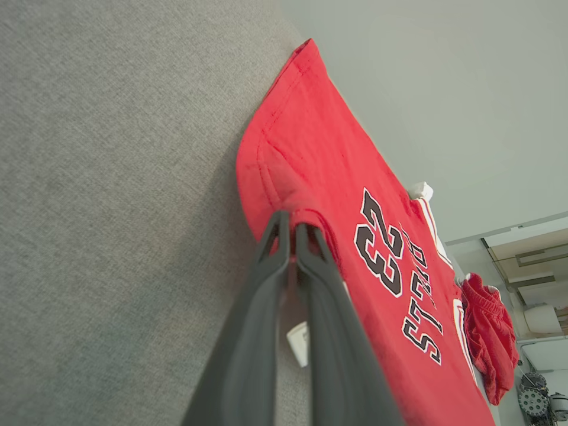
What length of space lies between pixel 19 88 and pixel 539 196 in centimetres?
105.1

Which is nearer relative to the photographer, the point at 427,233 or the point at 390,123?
the point at 427,233

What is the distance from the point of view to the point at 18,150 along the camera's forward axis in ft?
0.365

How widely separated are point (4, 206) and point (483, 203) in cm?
101.7

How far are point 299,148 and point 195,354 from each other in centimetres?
16.4

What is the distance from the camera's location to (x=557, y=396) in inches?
81.97

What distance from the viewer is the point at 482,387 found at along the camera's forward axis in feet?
1.413

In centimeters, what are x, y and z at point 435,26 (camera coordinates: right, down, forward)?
(31.6, -38.7, 58.0)

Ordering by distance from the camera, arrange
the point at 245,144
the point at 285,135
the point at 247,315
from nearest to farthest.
1. the point at 247,315
2. the point at 245,144
3. the point at 285,135

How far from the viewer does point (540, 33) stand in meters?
0.536

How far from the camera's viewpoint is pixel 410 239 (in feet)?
1.171

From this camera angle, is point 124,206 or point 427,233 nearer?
point 124,206

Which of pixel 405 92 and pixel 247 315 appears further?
pixel 405 92

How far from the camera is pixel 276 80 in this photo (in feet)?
0.812

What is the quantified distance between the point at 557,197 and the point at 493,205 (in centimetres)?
15.0

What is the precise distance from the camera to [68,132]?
12.4 centimetres

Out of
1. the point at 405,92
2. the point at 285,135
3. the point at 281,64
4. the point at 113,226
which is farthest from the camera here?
the point at 405,92

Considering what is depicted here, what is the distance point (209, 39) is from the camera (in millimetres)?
200

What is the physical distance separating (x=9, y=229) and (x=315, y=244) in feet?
0.382

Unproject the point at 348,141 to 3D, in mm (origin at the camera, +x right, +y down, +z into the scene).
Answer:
(72, -80, 318)

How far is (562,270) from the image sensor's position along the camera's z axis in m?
3.080

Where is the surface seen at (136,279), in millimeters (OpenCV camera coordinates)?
(-68, 31, 134)

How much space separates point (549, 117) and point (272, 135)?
2.491 ft
